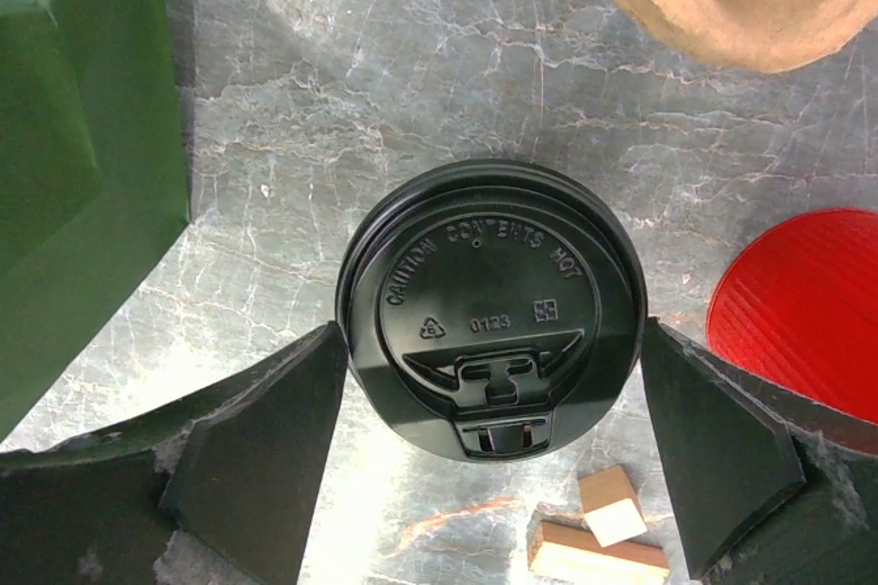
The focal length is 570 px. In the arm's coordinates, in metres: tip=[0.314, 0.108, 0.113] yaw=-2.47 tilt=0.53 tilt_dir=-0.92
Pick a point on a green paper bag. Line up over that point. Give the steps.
Green paper bag: at (110, 185)
Where the gripper would land: (492, 336)
Gap right in the picture ≈ -0.127 m
Gap up in the picture ≈ 0.030 m
Picture right, in the arm's axes = (cos(yaw), sin(yaw)) = (cos(-2.47), sin(-2.47)) = (-0.783, -0.622)
Picture up, in the arm's axes = (-sin(yaw), cos(yaw)) = (0.622, -0.783)
Move = gap right × picture right + gap up × picture up = -0.127 × (-0.783, -0.622) + 0.030 × (0.622, -0.783) = (0.118, 0.056) m
New position = tip + move = (0.314, 0.108) + (0.118, 0.056) = (0.432, 0.164) m
Length of the move = √(0.118² + 0.056²) = 0.131 m
Lined up before moving (within 0.02 m)? 0.131 ≥ 0.02, so no
